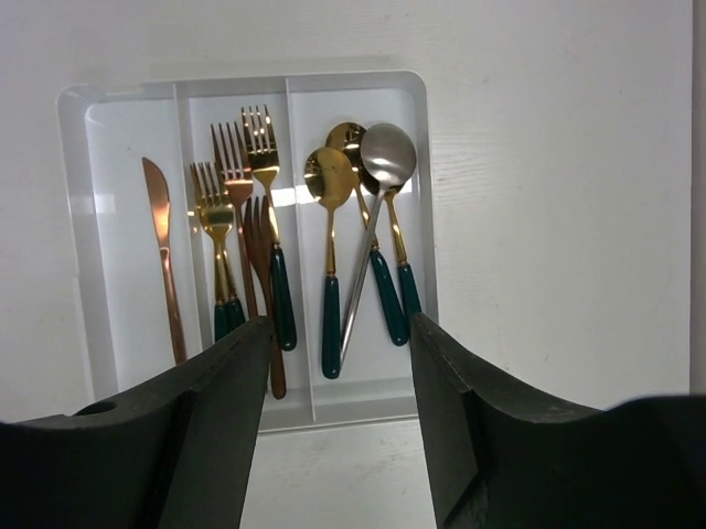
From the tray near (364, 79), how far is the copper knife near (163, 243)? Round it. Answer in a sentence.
distance from the tray near (364, 79) to the copper knife near (163, 243) is roughly 20 cm
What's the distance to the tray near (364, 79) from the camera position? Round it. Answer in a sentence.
The z-distance from the camera to the tray near (364, 79) is 34 cm.
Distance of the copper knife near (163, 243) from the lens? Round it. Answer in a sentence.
The estimated depth of the copper knife near (163, 243) from the camera is 34 cm.
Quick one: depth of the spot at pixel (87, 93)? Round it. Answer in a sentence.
Seen from the camera, the spot at pixel (87, 93) lies at a depth of 32 cm.
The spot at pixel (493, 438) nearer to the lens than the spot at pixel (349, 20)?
Yes
